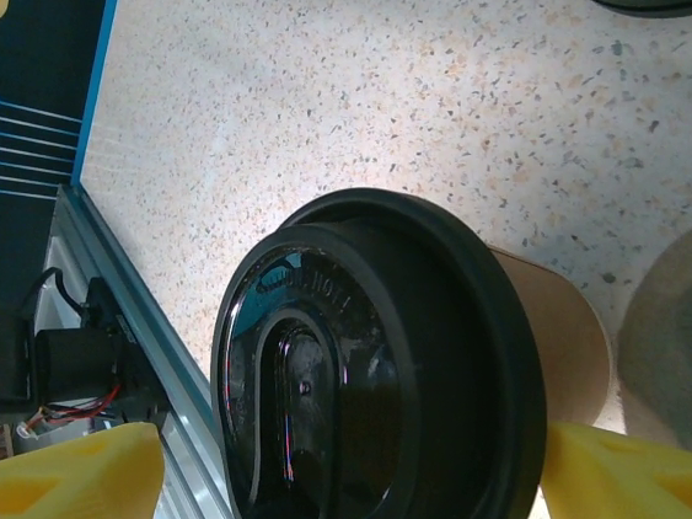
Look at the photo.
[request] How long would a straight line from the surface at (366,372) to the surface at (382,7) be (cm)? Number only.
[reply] 20.2
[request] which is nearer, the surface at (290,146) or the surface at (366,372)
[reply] surface at (366,372)
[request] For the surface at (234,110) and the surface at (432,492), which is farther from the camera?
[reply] surface at (234,110)
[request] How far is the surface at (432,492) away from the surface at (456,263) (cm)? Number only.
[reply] 3.9
